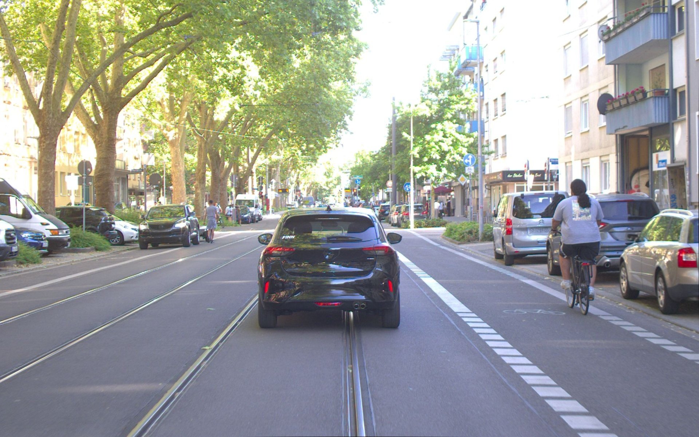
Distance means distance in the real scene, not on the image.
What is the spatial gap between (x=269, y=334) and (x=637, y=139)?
35469 mm

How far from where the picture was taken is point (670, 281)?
17.7 metres

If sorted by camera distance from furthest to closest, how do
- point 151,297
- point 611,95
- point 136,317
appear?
point 611,95 > point 151,297 > point 136,317

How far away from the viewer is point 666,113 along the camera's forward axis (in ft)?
133

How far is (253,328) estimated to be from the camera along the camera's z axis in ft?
49.5

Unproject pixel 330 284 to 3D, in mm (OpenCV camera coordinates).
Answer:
(-191, 790, 13998)

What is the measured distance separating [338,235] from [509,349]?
2.40 metres

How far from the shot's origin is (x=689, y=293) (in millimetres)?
16772

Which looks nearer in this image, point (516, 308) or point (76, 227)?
point (516, 308)

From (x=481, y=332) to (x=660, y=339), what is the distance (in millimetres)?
2105

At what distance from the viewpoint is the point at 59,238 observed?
1559 inches

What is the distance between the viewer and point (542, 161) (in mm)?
79197

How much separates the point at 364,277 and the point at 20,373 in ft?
13.9

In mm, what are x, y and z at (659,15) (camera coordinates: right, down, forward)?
(10233, -6462, 40934)

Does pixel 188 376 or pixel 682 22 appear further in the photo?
pixel 682 22

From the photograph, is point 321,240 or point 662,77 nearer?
point 321,240

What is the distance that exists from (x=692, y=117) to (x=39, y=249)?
2068 cm

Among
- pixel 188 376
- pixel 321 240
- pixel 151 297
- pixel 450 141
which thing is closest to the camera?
pixel 188 376

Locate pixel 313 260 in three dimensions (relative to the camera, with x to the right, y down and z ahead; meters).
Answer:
(-0.38, 0.52, 14.13)

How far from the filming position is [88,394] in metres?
10.1

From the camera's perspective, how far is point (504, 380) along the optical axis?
10.9 m

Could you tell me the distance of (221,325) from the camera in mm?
15548

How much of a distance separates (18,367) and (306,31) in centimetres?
3800
